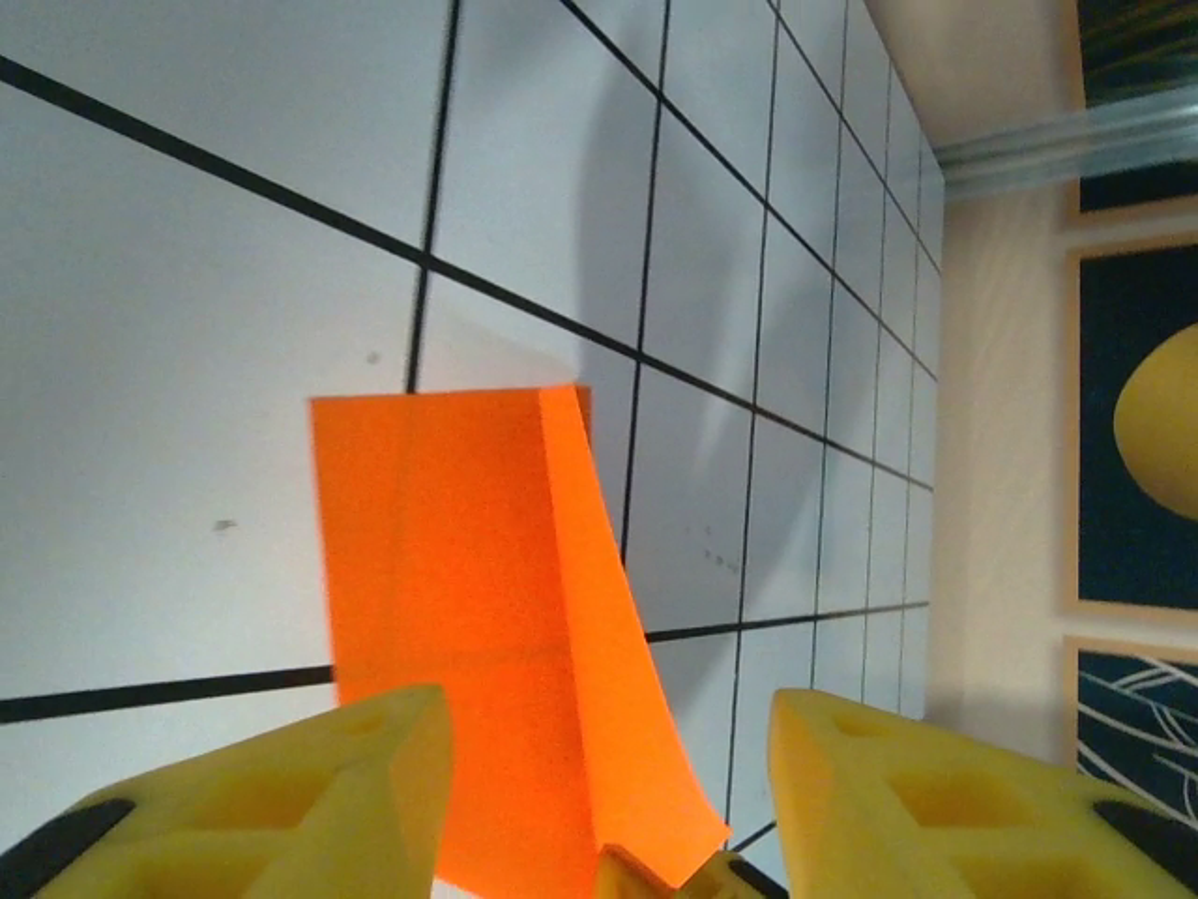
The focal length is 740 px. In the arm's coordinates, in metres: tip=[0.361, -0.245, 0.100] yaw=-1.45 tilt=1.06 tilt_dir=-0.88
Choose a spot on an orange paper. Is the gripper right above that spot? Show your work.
Orange paper: at (476, 575)
Spot straight below the gripper: (225, 635)
Offset right in the image ~ 0.068 m
Offset up in the image ~ 0.004 m
Image right, in the arm's axes = (cos(yaw), sin(yaw)) = (cos(-1.45), sin(-1.45)) = (0.121, -0.993)
Image up, in the arm's axes = (-sin(yaw), cos(yaw)) = (0.993, 0.121)
Move = offset right * image right + offset up * image up = 0.068 * (0.121, -0.993) + 0.004 * (0.993, 0.121) = (0.012, -0.067) m
Goal = tip + move = (0.361, -0.245) + (0.012, -0.067) = (0.373, -0.312) m
Distance to move = sqrt(0.012**2 + (-0.067)**2) = 0.068 m
Lined up (within 0.02 m)? 0.068 >= 0.02, so no
